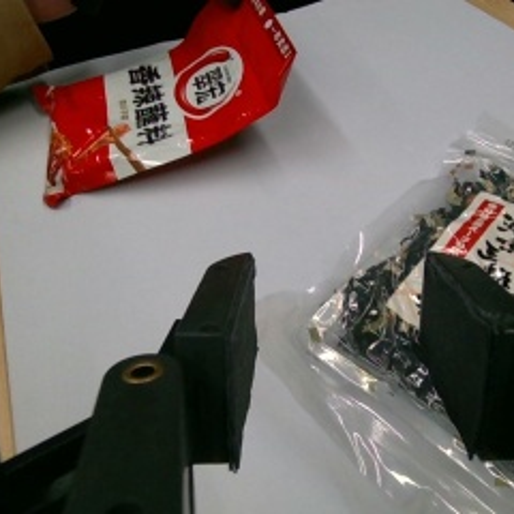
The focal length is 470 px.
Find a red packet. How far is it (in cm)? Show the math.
Pixel: (168, 97)
Endpoints: (50, 151), (287, 37)
Span in pixels = √((287 - 50)² + (151 - 37)²) = 263 px
Actual span ≈ 20.0 cm
Distance = focal length × actual span / span in pixels = 470 × 20.0 / 263 = 35.7 cm
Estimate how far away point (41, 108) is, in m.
0.41
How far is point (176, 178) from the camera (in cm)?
35.2
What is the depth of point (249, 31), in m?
0.37
